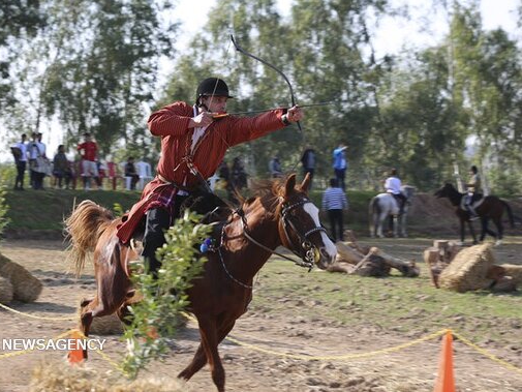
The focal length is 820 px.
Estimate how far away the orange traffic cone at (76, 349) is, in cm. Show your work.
Endpoints: (75, 329), (75, 363)
Actual span ≈ 35.8 cm
Span in pixels = 363 − 329 = 34 px
Distance = focal length × actual span / span in pixels = 820 × 35.8 / 34 = 863.4 cm
